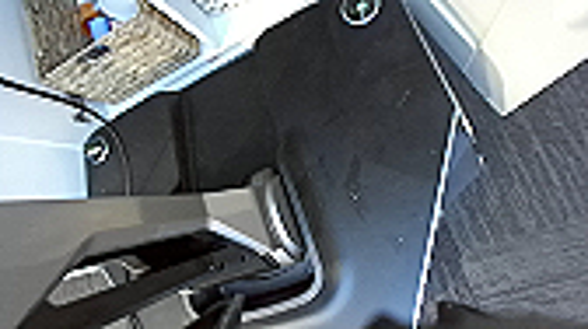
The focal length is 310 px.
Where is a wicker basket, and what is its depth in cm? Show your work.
Location: (99, 71)
Opposite edges: (36, 50), (197, 50)
Size in the image = 197 - 36 = 161 px
Physical size ~ 37.0 cm
Depth = focal length * physical size / size in the image = 310 * 37.0 / 161 = 71.2 cm
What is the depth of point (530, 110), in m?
0.587
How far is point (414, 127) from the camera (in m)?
0.388
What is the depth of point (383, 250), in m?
0.376
